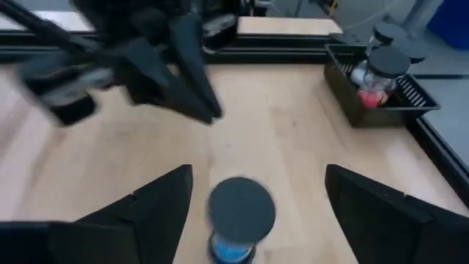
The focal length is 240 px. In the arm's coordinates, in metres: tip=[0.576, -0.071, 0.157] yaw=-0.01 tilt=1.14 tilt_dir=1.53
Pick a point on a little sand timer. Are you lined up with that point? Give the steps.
Little sand timer: at (240, 219)
Where the gripper would land if lowered straight down: (249, 211)
Gap right in the image ≈ -0.006 m
Gap up in the image ≈ -0.004 m
Image right, in the arm's axes = (cos(yaw), sin(yaw)) = (cos(-0.01), sin(-0.01)) = (1.000, -0.010)
Image up, in the arm's axes = (-sin(yaw), cos(yaw)) = (0.010, 1.000)
Move = gap right × image right + gap up × image up = -0.006 × (1.000, -0.010) + (-0.004) × (0.010, 1.000) = (-0.006, -0.004) m
Goal = tip + move = (0.576, -0.071) + (-0.006, -0.004) = (0.570, -0.075) m
Distance to move = √((-0.006)² + (-0.004)²) = 0.007 m
Lined up (within 0.02 m)? 0.007 < 0.02, so yes
